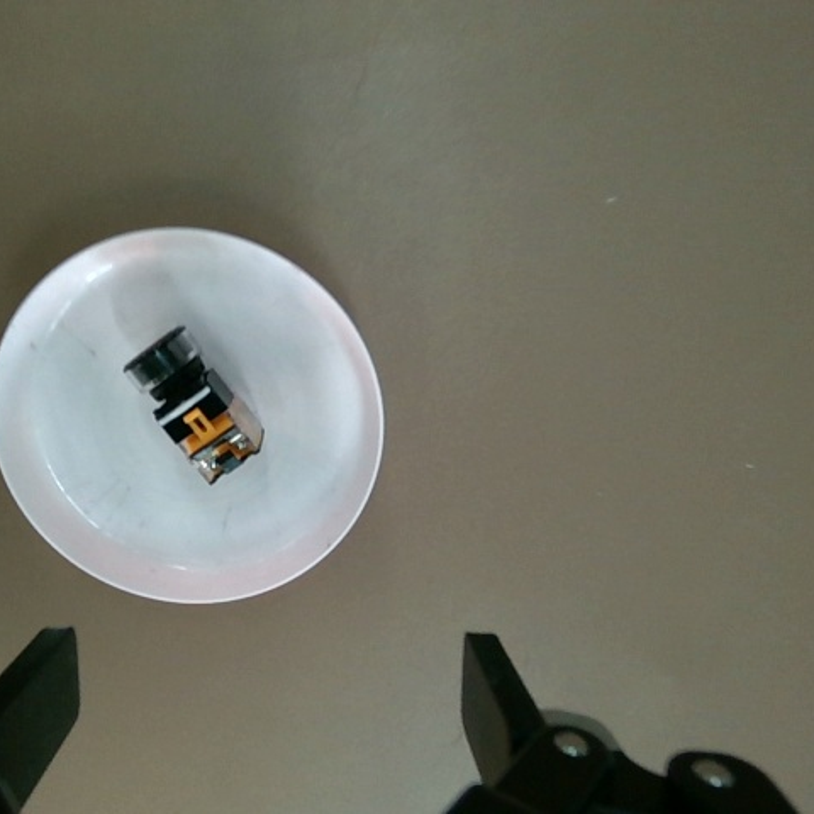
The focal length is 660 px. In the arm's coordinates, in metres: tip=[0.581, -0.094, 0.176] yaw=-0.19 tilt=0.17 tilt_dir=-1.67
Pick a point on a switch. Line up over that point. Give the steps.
Switch: pixel (197, 407)
Spot straight below the gripper: (288, 436)
Gap right in the image ≈ -0.039 m
Gap up in the image ≈ 0.024 m
Image right, in the arm's axes = (cos(yaw), sin(yaw)) = (cos(-0.19), sin(-0.19)) = (0.982, -0.189)
Image up, in the arm's axes = (-sin(yaw), cos(yaw)) = (0.189, 0.982)
Move = gap right × image right + gap up × image up = -0.039 × (0.982, -0.189) + 0.024 × (0.189, 0.982) = (-0.034, 0.031) m
Goal = tip + move = (0.581, -0.094) + (-0.034, 0.031) = (0.547, -0.063) m
Distance to move = √((-0.034)² + 0.031²) = 0.046 m
Lined up to begin with (within 0.02 m)? 0.046 ≥ 0.02, so no
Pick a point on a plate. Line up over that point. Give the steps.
Plate: pixel (316, 507)
Spot straight below the gripper: (288, 436)
Gap right in the image ≈ 0.012 m
Gap up in the image ≈ -0.037 m
Image right, in the arm's axes = (cos(yaw), sin(yaw)) = (cos(-0.19), sin(-0.19)) = (0.982, -0.189)
Image up, in the arm's axes = (-sin(yaw), cos(yaw)) = (0.189, 0.982)
Move = gap right × image right + gap up × image up = 0.012 × (0.982, -0.189) + (-0.037) × (0.189, 0.982) = (0.005, -0.039) m
Goal = tip + move = (0.581, -0.094) + (0.005, -0.039) = (0.586, -0.133) m
Distance to move = √(0.005² + (-0.039)²) = 0.039 m
Lined up to begin with (within 0.02 m)? 0.039 ≥ 0.02, so no
